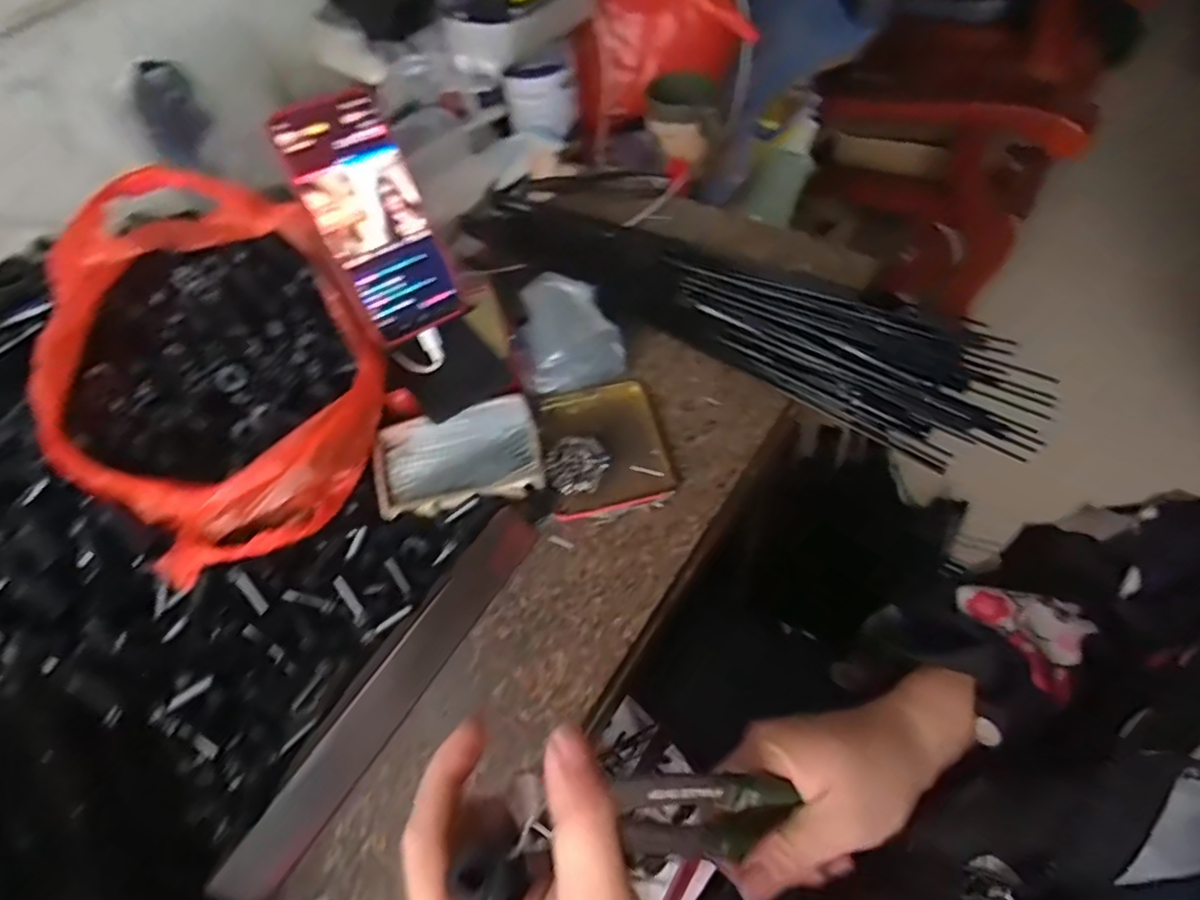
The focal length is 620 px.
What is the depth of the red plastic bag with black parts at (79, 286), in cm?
43.6
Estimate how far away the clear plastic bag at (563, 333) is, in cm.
56.7
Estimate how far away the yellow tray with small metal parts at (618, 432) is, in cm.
51.7
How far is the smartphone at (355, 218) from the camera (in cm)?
44.5
